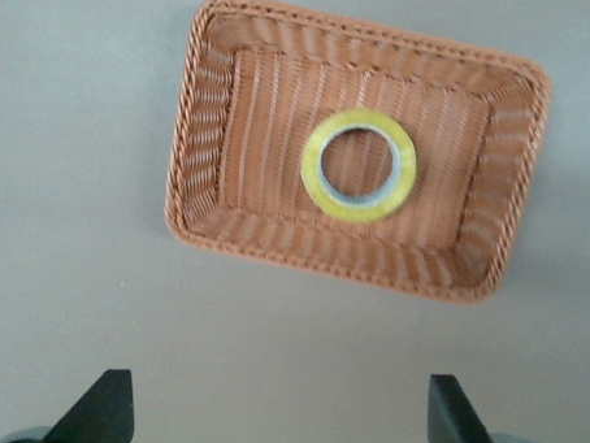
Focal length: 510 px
By my estimate, point [502, 63] is 46cm from the camera.
From where the picture was taken, point [55, 316] is about 61cm away.
Along the camera's viewing axis, point [118, 437] is 14cm out.
The depth of point [78, 82] is 55cm.
Seen from the camera, point [22, 182] lies at a depth of 58cm.
The camera is separated from point [573, 356] by 58cm.
The distance from the camera to point [137, 104] comes out to 55cm.
